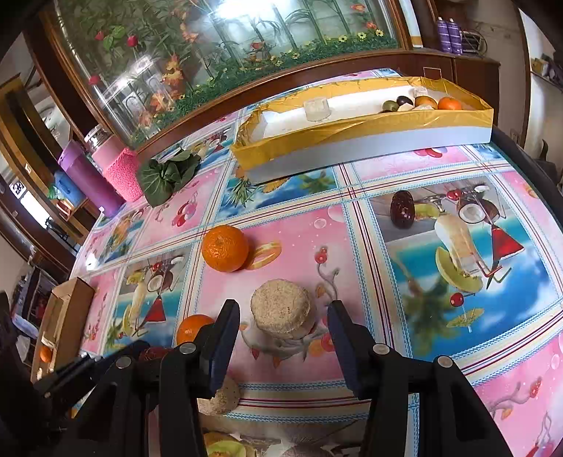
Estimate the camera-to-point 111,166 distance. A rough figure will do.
~13 inches
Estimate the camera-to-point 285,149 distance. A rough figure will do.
~8 inches
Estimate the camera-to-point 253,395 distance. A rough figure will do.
~4 inches
